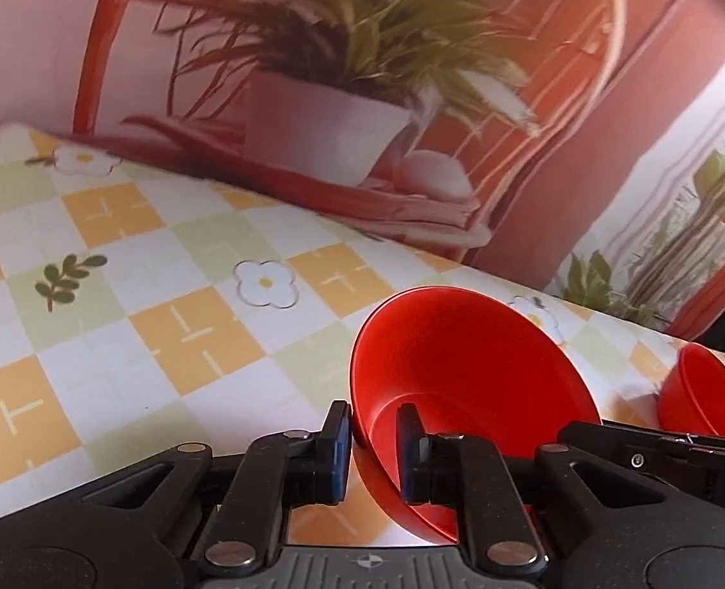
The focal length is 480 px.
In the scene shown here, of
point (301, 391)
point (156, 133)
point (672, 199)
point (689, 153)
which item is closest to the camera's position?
point (301, 391)

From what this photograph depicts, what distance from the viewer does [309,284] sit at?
12.07 inches

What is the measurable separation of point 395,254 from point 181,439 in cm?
22.2

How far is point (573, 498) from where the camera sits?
0.071 m

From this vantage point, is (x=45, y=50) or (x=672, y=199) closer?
(x=45, y=50)

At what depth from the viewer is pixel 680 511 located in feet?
0.195

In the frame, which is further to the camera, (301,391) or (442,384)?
(301,391)

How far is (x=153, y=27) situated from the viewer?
0.931 feet

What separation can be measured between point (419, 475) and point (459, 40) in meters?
0.339

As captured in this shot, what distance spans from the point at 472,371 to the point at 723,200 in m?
0.546

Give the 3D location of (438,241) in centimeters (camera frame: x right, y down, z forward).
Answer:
(8.2, -5.7, 50.4)

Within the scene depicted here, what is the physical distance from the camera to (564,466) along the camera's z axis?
8.4cm

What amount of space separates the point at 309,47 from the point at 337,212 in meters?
0.163

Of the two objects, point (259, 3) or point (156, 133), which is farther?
point (156, 133)

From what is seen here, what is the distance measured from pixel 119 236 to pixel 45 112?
17.4 cm

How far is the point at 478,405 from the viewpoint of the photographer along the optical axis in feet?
0.670

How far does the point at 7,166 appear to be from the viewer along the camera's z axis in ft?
0.872

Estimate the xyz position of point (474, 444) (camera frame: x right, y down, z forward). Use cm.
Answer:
(2.5, 3.3, 10.0)

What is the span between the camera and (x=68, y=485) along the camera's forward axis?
0.544 ft

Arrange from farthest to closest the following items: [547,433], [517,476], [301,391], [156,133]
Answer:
[156,133], [301,391], [547,433], [517,476]

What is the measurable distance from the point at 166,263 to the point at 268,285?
65mm

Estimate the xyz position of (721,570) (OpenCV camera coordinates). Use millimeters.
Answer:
(51, 39, 44)

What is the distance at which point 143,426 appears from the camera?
0.659 ft
